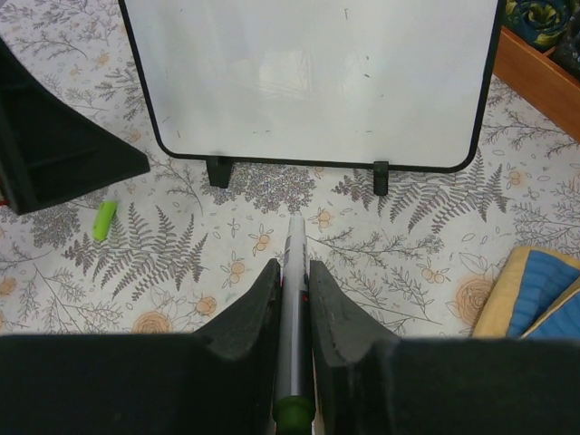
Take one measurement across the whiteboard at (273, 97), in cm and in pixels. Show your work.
Real size ≈ 29.7 cm
Edge pixels: (145, 97), (486, 97)
Apparent size = 486 - 145 = 341 px
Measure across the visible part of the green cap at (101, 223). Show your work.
Real size ≈ 4.4 cm
Edge pixels: (96, 240), (110, 200)
Apparent size = √((110 - 96)² + (240 - 200)²) = 42 px
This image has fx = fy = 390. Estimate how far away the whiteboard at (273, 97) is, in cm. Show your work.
Distance = focal length · real size / apparent size = 390 · 29.7 / 341 = 34.0 cm
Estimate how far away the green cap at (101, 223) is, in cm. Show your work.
Distance = focal length · real size / apparent size = 390 · 4.4 / 42 = 40.9 cm
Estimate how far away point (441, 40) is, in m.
0.28
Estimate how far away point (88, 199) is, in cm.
42.3
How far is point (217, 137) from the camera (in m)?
0.37
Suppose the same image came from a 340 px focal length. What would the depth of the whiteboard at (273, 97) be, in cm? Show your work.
Distance = focal length · real size / apparent size = 340 · 29.7 / 341 = 29.6 cm
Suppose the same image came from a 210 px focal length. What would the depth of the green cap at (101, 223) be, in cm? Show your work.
Distance = focal length · real size / apparent size = 210 · 4.4 / 42 = 22.0 cm
